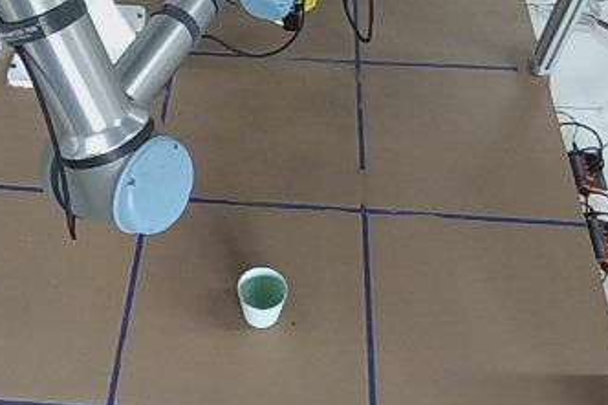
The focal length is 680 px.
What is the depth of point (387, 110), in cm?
138.7
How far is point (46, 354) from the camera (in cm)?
107.5
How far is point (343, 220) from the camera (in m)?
1.229
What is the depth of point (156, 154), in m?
0.762
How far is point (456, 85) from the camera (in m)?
1.426
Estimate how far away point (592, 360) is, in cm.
107.0
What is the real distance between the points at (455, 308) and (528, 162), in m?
0.378
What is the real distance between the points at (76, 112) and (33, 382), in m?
0.506
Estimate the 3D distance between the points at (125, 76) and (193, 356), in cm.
44.4
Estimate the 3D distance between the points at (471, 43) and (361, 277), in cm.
67.8
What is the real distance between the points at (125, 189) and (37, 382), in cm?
45.4
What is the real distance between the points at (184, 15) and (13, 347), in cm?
58.3
